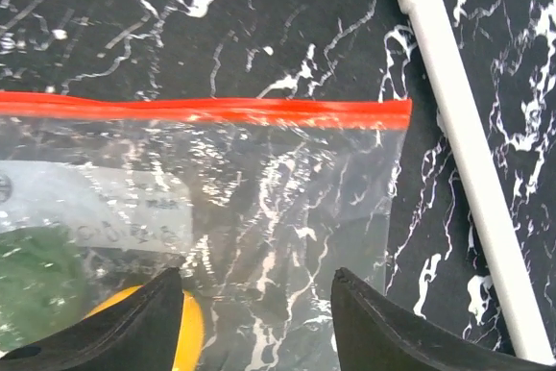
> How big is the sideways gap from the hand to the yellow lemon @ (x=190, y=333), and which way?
3.6 cm left, approximately.
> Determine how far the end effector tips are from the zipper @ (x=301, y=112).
Something like 18.1 cm.
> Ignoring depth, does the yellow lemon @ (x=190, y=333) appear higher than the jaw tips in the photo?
No.
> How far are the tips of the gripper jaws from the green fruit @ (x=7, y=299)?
I'd put it at 17.6 cm.
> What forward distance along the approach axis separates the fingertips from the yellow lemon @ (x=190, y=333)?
Close to 1.8 cm.
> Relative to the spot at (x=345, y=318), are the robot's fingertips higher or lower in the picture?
In the picture, the robot's fingertips appear higher than the spot at (x=345, y=318).
